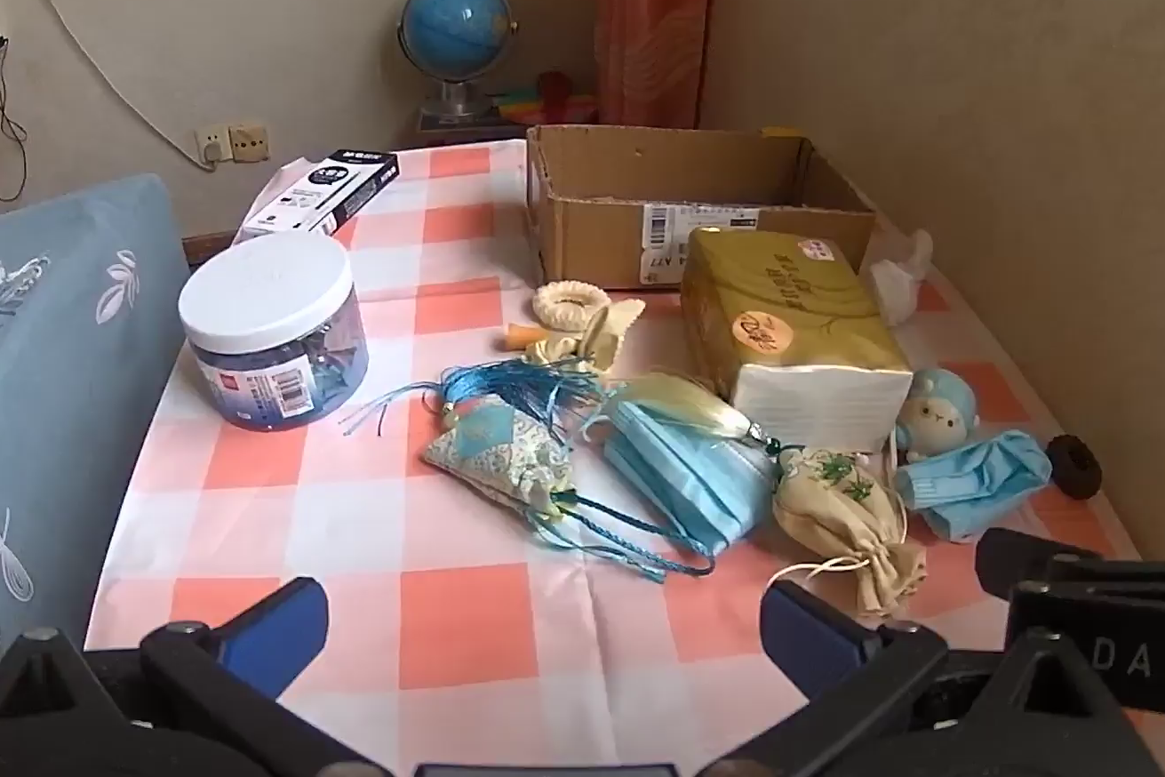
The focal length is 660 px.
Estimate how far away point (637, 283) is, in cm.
42.6
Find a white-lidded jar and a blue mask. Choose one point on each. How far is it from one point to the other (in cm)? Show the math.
White-lidded jar: at (268, 313), depth ~ 30.8 cm
Blue mask: at (713, 486), depth ~ 28.6 cm
Offset across the image ~ 22.8 cm
Depth offset = 30.8 - 28.6 = 2.2 cm
Total distance = sqrt(offset across the image**2 + depth offset**2) = sqrt(22.8**2 + 2.2**2) = 22.9 cm
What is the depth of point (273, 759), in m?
0.061
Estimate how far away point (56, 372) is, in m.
0.620
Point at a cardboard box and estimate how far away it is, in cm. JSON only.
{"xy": [594, 225], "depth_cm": 39.1}
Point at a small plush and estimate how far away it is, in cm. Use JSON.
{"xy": [935, 418], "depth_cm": 30.3}
